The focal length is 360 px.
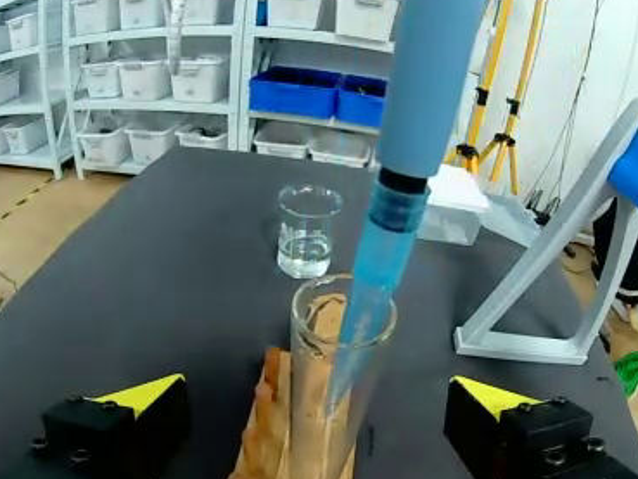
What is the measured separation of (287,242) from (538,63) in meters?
2.298

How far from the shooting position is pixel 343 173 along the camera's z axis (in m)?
0.636

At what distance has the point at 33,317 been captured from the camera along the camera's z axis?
0.286m

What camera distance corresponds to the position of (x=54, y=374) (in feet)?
0.793

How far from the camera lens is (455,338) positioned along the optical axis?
0.331 m

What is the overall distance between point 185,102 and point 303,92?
0.643 metres

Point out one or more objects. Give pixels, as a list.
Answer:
- clear glass test tube (317, 455)

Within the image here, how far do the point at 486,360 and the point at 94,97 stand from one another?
7.961 feet

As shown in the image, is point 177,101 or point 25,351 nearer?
point 25,351

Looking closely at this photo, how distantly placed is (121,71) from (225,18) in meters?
0.649

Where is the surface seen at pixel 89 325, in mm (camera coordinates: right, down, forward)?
(-221, 81, 294)

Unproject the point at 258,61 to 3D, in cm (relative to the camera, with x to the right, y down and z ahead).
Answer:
(-32.4, -96.0, 178.3)

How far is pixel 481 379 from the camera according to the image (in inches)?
11.64

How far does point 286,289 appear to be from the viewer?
1.226ft

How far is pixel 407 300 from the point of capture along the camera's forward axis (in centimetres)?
38.0

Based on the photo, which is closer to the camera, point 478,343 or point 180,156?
point 478,343

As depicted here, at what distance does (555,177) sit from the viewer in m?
2.197
